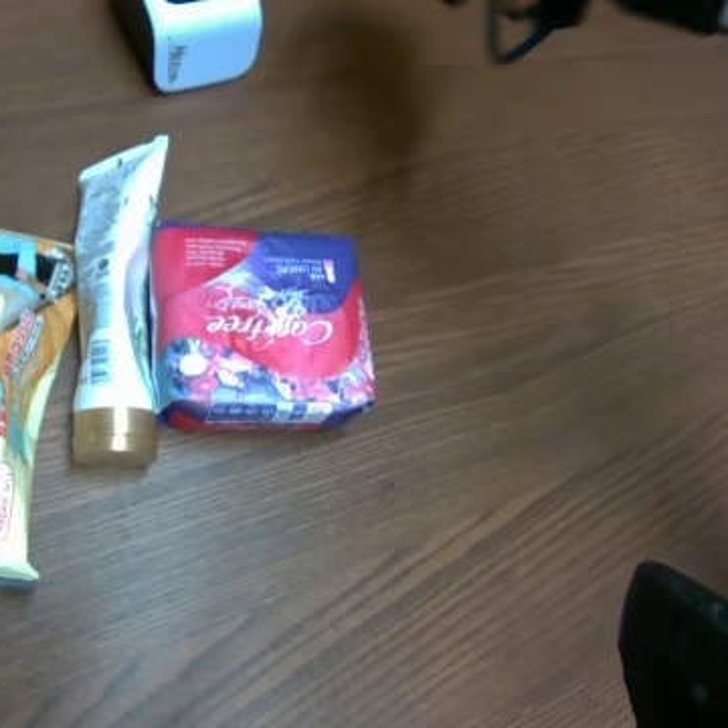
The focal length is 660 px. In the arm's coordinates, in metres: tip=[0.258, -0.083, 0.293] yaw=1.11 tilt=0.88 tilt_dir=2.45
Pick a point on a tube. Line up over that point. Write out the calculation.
Tube: pixel (114, 407)
Where the gripper would land: (116, 624)
Offset right in the picture ≈ -0.015 m
Offset up in the picture ≈ 0.110 m
Picture right, in the arm's axes = (cos(yaw), sin(yaw)) = (cos(1.11), sin(1.11)) = (0.445, 0.896)
Picture up, in the arm's axes = (-sin(yaw), cos(yaw)) = (-0.896, 0.445)
Move = offset right × picture right + offset up × picture up = -0.015 × (0.445, 0.896) + 0.110 × (-0.896, 0.445) = (-0.105, 0.036) m
New position = tip + move = (0.258, -0.083) + (-0.105, 0.036) = (0.153, -0.047) m
Distance to move = √((-0.105)² + 0.036²) = 0.111 m
Already lined up (within 0.02 m)? 0.111 ≥ 0.02, so no
